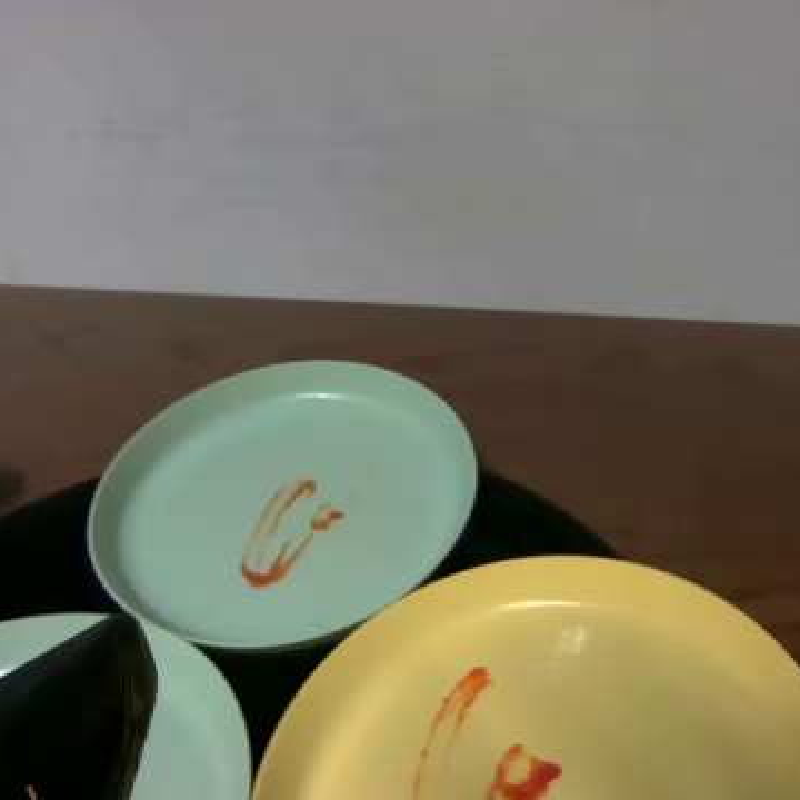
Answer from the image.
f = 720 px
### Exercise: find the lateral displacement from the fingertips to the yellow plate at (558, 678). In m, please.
right: 0.028 meters

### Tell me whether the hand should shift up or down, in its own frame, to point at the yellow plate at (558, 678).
down

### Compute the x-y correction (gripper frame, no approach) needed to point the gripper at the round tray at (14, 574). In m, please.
left: 0.224 meters; down: 0.146 meters

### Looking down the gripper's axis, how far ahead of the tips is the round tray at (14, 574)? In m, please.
about 0.200 meters

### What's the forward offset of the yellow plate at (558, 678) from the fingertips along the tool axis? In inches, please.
about 5.3 inches

